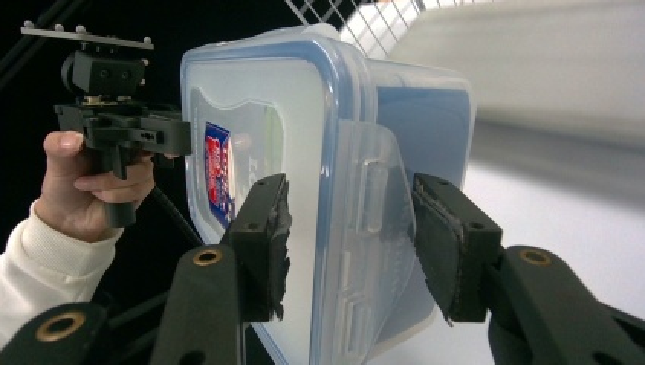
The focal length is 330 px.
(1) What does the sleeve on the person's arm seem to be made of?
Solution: The sleeve seems to be made of a soft white fabric.
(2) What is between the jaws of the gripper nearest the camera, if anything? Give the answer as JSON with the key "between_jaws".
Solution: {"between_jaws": "the edge of a clear and bluish plastic container with a lid"}
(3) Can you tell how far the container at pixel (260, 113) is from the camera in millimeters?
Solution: Somewhere near 141 mm.
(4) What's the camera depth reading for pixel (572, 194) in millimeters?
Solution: It's roughly 231 mm from the lens.
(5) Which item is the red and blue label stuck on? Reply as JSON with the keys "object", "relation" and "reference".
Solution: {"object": "red and blue label", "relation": "on", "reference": "lidded plastic container"}
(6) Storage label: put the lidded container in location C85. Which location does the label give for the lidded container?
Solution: The label says the lidded container should go in location C85.
